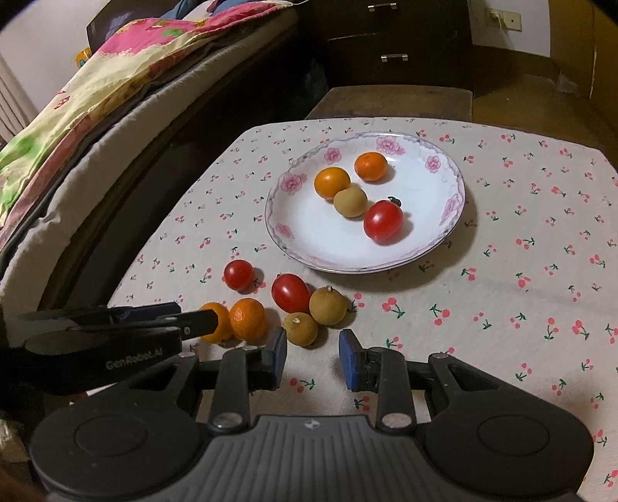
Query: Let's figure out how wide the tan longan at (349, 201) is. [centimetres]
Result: Maybe 3.1 cm.
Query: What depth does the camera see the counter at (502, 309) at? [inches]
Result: Its depth is about 7.3 in.
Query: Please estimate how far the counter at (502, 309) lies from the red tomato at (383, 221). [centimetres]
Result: Looks like 12.1 cm.
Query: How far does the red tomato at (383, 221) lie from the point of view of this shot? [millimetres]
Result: The camera is 228 mm from the red tomato at (383, 221).
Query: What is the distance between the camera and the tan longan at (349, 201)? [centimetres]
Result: Its depth is about 25.5 cm.
